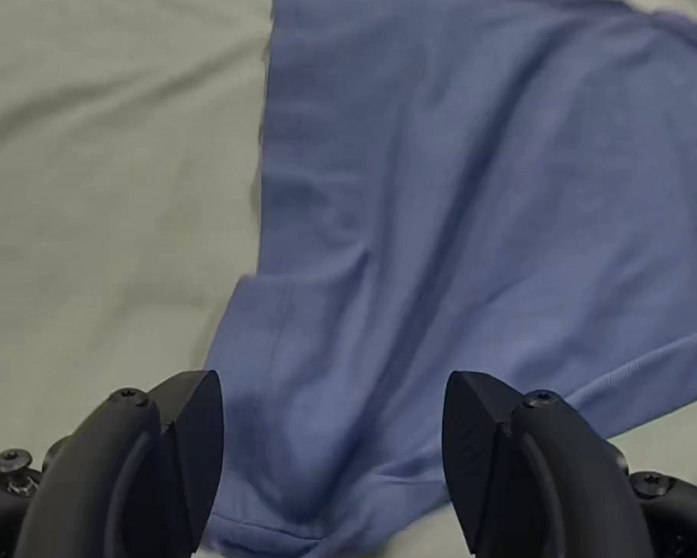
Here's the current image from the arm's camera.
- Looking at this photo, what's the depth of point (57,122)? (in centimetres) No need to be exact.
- That's 20cm.
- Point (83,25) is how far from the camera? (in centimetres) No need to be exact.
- Estimated at 26cm.
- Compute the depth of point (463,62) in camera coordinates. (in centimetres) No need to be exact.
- Point (463,62) sits about 28cm away.
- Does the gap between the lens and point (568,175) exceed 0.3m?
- No.
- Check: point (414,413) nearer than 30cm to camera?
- Yes.
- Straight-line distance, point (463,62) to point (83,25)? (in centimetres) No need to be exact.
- Around 29cm.
